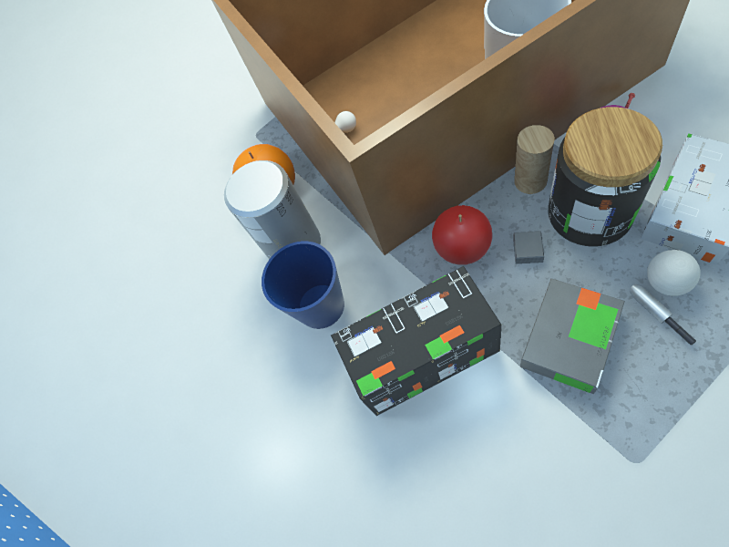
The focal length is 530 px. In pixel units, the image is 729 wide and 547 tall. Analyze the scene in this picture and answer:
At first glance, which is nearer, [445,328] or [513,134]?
[445,328]

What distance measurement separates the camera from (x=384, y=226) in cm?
54.5

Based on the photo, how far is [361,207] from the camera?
0.530 metres

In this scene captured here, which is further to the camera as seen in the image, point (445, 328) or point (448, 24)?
point (448, 24)

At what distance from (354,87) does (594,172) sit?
369mm

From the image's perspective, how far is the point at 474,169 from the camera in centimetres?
55.9

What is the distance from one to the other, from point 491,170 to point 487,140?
0.180 feet

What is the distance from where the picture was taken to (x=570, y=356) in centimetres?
47.8

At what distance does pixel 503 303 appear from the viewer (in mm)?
539

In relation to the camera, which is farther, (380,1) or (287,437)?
(380,1)

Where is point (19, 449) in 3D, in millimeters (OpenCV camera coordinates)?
(-376, 192, 581)

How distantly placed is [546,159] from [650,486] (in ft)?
1.021

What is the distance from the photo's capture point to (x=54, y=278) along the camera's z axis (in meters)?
0.675

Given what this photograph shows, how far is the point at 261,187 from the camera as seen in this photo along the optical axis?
0.511 metres

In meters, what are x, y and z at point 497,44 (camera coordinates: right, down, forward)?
(0.148, -0.254, 0.589)

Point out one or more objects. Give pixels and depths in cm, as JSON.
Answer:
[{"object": "plug", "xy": [658, 311], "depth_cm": 49.2}, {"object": "can", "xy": [269, 207], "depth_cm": 50.1}, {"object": "jar", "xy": [603, 175], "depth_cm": 44.4}, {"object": "box", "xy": [418, 341], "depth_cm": 45.9}]

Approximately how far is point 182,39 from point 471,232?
591 millimetres

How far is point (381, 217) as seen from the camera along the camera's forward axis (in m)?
0.530
